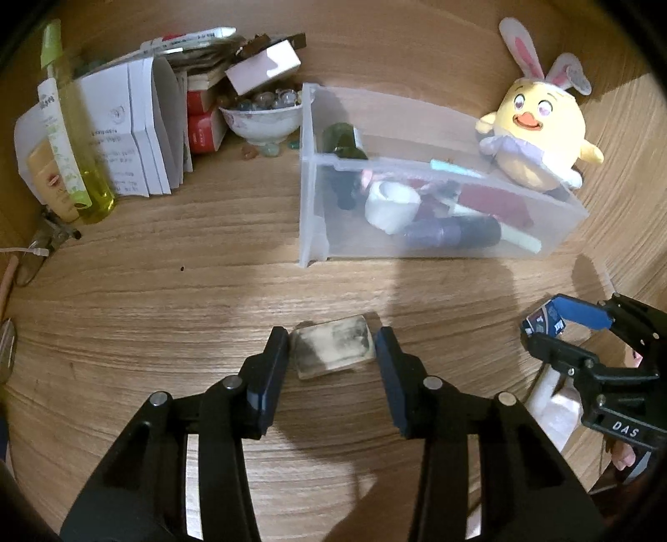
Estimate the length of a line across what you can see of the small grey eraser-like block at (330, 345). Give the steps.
Real size ≈ 2.5 cm
Endpoints: (325, 322), (337, 371)
Apparent size = √((337 − 325)² + (371 − 322)²) = 50 px
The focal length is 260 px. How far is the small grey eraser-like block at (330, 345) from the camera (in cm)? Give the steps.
Distance = focal length × real size / apparent size = 260 × 2.5 / 50 = 13.0 cm
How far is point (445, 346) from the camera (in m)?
0.14
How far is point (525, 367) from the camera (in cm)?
13.2
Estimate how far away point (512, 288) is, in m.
0.17
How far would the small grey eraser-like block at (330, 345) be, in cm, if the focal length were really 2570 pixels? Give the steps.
Distance = focal length × real size / apparent size = 2570 × 2.5 / 50 = 128.5 cm
